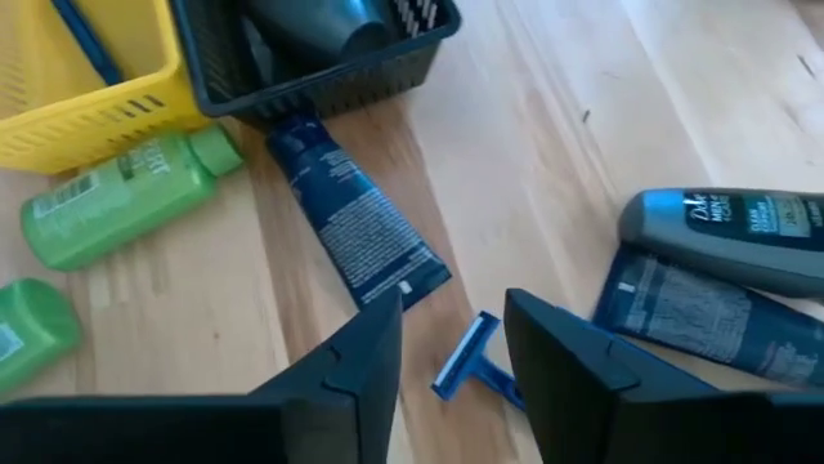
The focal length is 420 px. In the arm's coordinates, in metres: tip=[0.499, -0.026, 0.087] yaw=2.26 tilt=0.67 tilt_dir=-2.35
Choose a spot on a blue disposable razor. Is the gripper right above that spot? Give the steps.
Blue disposable razor: at (466, 358)
Spot straight below the gripper: (457, 328)
Offset right in the image: about 0.003 m
Offset up in the image: about -0.013 m
Image right, in the arm's axes = (cos(yaw), sin(yaw)) = (cos(2.26), sin(2.26)) = (-0.636, 0.772)
Image up, in the arm's axes = (-sin(yaw), cos(yaw)) = (-0.772, -0.636)
Move = offset right * image right + offset up * image up = 0.003 * (-0.636, 0.772) + (-0.013) * (-0.772, -0.636) = (0.008, 0.011) m
Target = tip + move = (0.499, -0.026) + (0.008, 0.011) = (0.507, -0.015) m
Length of the move = sqrt(0.008^2 + 0.011^2) = 0.014 m
Lined up (within 0.02 m)? 0.014 < 0.02, so yes
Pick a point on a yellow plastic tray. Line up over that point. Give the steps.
Yellow plastic tray: at (77, 117)
Spot straight below the gripper: (457, 328)
Offset right in the image: about -0.158 m
Offset up in the image: about 0.081 m
Image right, in the arm's axes = (cos(yaw), sin(yaw)) = (cos(2.26), sin(2.26)) = (-0.636, 0.772)
Image up, in the arm's axes = (-sin(yaw), cos(yaw)) = (-0.772, -0.636)
Move = offset right * image right + offset up * image up = -0.158 * (-0.636, 0.772) + 0.081 * (-0.772, -0.636) = (0.038, -0.173) m
Target = tip + move = (0.499, -0.026) + (0.038, -0.173) = (0.537, -0.199) m
Length of the move = sqrt(0.038^2 + (-0.173)^2) = 0.177 m
Lined up before the move (within 0.02 m)? 0.177 >= 0.02, so no
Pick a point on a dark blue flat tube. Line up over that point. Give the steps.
Dark blue flat tube: at (354, 213)
Spot straight below the gripper: (457, 328)
Offset right in the image: about -0.045 m
Offset up in the image: about 0.049 m
Image right, in the arm's axes = (cos(yaw), sin(yaw)) = (cos(2.26), sin(2.26)) = (-0.636, 0.772)
Image up, in the arm's axes = (-sin(yaw), cos(yaw)) = (-0.772, -0.636)
Move = offset right * image right + offset up * image up = -0.045 * (-0.636, 0.772) + 0.049 * (-0.772, -0.636) = (-0.009, -0.066) m
Target = tip + move = (0.499, -0.026) + (-0.009, -0.066) = (0.490, -0.092) m
Length of the move = sqrt((-0.009)^2 + (-0.066)^2) = 0.067 m
Lined up before the move (within 0.02 m)? 0.067 >= 0.02, so no
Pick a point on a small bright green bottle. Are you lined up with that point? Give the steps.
Small bright green bottle: at (122, 188)
Spot straight below the gripper: (457, 328)
Offset right in the image: about -0.150 m
Offset up in the image: about 0.059 m
Image right, in the arm's axes = (cos(yaw), sin(yaw)) = (cos(2.26), sin(2.26)) = (-0.636, 0.772)
Image up, in the arm's axes = (-sin(yaw), cos(yaw)) = (-0.772, -0.636)
Move = offset right * image right + offset up * image up = -0.150 * (-0.636, 0.772) + 0.059 * (-0.772, -0.636) = (0.050, -0.153) m
Target = tip + move = (0.499, -0.026) + (0.050, -0.153) = (0.549, -0.179) m
Length of the move = sqrt(0.050^2 + (-0.153)^2) = 0.161 m
Lined up (within 0.02 m)? 0.161 >= 0.02, so no
